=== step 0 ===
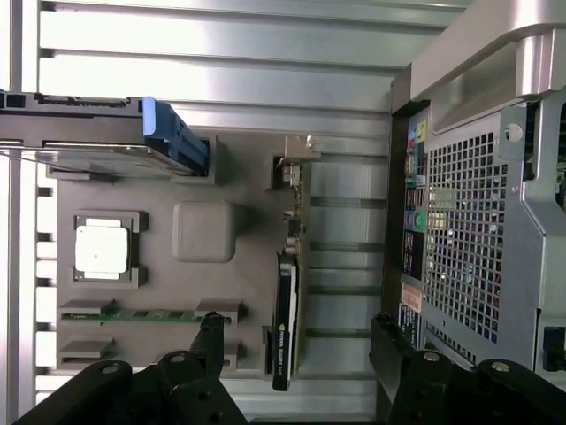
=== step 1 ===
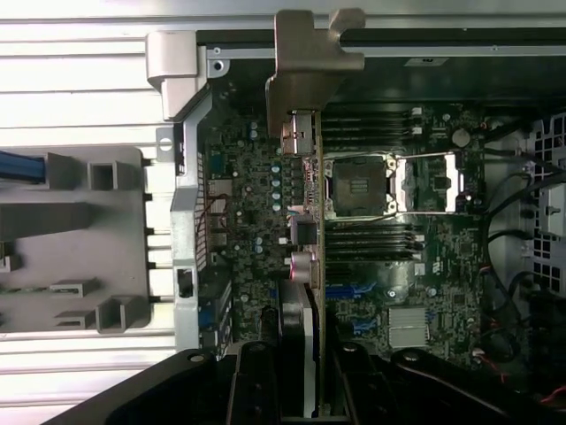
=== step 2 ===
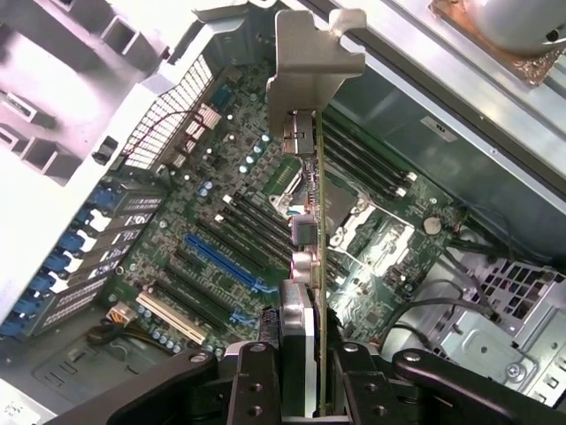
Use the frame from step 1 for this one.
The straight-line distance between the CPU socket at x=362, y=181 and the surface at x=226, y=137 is 155 millimeters.
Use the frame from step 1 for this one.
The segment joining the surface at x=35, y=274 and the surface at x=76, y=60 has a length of 248 millimeters.
